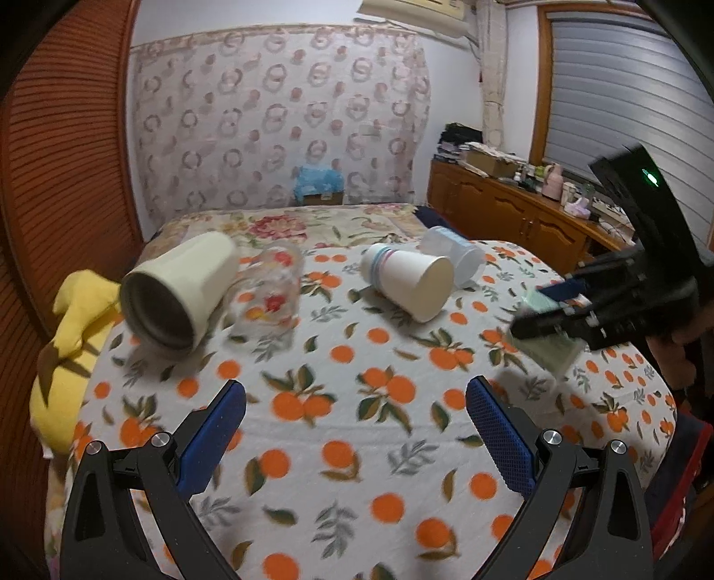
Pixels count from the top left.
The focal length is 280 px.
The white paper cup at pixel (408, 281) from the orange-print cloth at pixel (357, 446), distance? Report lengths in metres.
approx. 0.151 m

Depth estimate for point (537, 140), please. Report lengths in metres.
approx. 1.424 m

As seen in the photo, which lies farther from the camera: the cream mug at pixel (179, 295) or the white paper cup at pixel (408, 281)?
the white paper cup

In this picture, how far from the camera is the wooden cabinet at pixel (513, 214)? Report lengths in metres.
approx. 1.415 m

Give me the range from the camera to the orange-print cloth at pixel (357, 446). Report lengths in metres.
approx. 0.170 m

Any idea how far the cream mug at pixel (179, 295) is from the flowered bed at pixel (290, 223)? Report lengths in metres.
approx. 1.116 m

